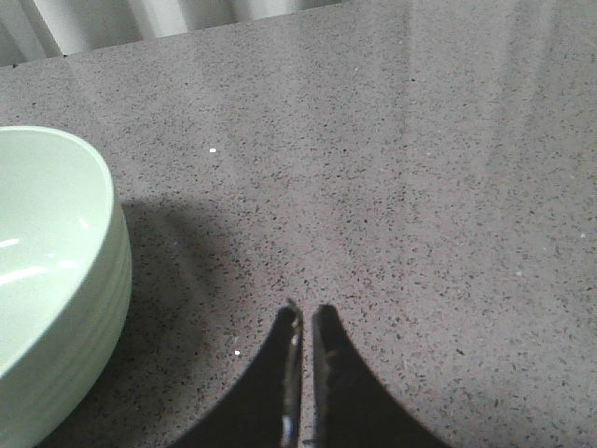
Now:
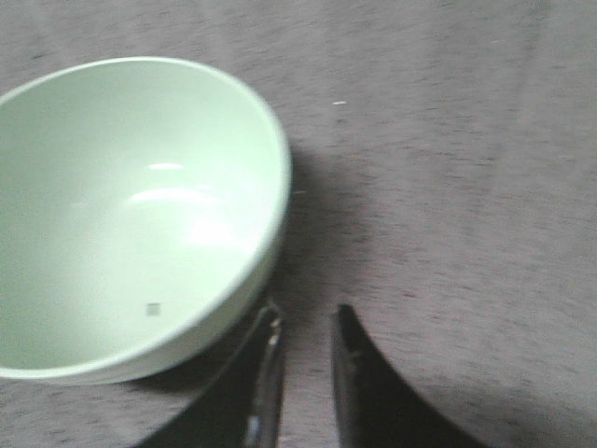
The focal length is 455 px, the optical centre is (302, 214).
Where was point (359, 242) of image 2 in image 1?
[240, 278]
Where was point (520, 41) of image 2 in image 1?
[376, 66]
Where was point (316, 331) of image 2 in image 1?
[199, 383]
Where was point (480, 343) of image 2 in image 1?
[371, 352]
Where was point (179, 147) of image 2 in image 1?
[32, 220]
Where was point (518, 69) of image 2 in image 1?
[377, 89]
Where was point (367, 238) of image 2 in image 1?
[248, 273]
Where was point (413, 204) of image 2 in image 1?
[292, 229]
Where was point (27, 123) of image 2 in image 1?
out of view
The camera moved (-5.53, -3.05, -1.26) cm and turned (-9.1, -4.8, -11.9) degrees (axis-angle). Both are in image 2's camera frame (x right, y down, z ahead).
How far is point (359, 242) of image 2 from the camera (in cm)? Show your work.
Match in image 1: (240, 278)
Lens distortion: small
Without the rotation = (240, 278) rotated by (9.1, 4.8, 11.9) degrees = (274, 196)
Shift in x = 274 - 359 = -85 px
Pixels from centre = 274 - 302 = -28 px
Depth = (focal length * move right - pixels from centre * move ahead) / shift = (455 * (-5.53) - (-28) * (-1.26)) / (-85) = (-2516.15 - 35.28) / (-85) = -2551.43 / (-85) = 30.0 cm
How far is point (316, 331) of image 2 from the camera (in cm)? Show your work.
Match in image 1: (199, 383)
Lens distortion: small
Without the rotation = (199, 383) rotated by (9.1, 4.8, 11.9) degrees = (218, 284)
Shift in x = 218 - 316 = -98 px
Pixels from centre = 218 - 302 = -84 px
Depth = (focal length * move right - pixels from centre * move ahead) / shift = (455 * (-5.53) - (-84) * (-1.26)) / (-98) = (-2516.15 - 105.84) / (-98) = -2621.99 / (-98) = 26.8 cm
